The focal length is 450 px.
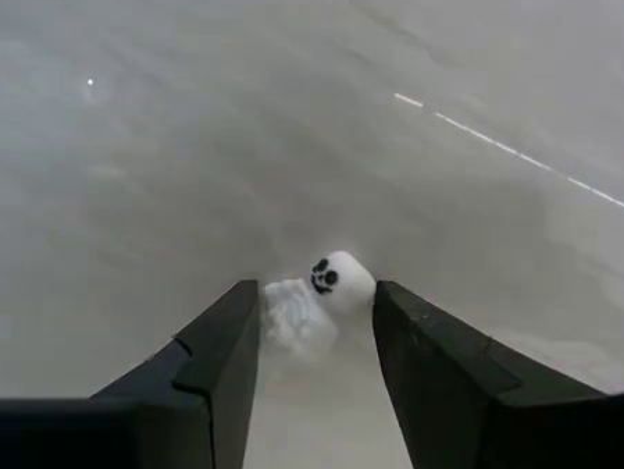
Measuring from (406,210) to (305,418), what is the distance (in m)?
0.059

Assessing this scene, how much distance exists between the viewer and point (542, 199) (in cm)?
10.7

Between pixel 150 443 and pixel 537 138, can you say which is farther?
pixel 537 138

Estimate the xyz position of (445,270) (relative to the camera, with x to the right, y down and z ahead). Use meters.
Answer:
(0.032, 0.009, 0.110)

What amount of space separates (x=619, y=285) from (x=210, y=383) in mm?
103

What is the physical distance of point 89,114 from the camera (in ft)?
0.324

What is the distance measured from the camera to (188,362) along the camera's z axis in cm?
6.6

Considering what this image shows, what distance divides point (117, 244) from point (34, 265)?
0.022 m

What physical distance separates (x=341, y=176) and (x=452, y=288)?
0.039 m

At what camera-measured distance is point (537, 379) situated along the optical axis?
66 mm

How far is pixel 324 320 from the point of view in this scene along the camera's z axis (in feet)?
0.365

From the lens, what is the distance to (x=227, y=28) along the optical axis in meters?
0.096

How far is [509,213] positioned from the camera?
0.108 m

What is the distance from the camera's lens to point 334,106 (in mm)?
101

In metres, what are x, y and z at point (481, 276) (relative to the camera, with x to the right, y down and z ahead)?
(0.040, 0.010, 0.111)

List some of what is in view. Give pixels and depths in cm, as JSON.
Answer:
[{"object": "white skeleton trinket", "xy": [317, 301], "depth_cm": 11.0}, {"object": "tabletop", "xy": [121, 163], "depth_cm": 10.1}]

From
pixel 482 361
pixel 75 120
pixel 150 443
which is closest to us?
pixel 150 443

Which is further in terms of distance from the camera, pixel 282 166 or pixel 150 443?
pixel 282 166
